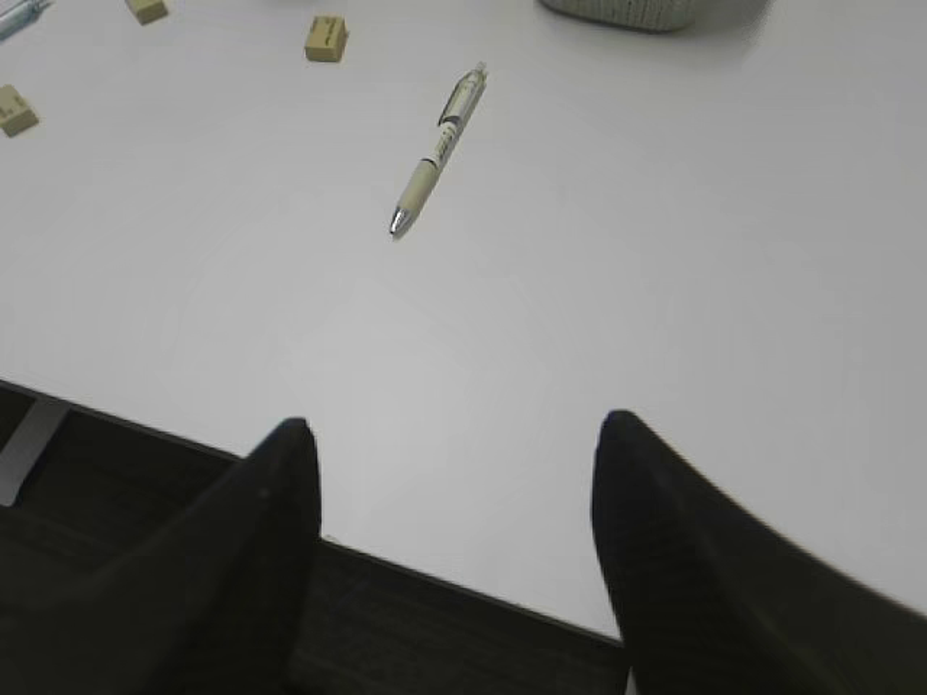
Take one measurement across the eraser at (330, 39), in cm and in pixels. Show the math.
Physical size ≈ 2.6 cm
Endpoints: (307, 39), (346, 39)
Apparent size = 346 - 307 = 39 px
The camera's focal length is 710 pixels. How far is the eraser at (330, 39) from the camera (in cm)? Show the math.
Distance = focal length × physical size / apparent size = 710 × 2.6 / 39 = 47.3 cm
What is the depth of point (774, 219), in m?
0.398
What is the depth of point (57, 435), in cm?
111.6
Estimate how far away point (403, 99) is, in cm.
45.8
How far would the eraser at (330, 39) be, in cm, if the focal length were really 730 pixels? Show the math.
Distance = focal length × physical size / apparent size = 730 × 2.6 / 39 = 48.7 cm
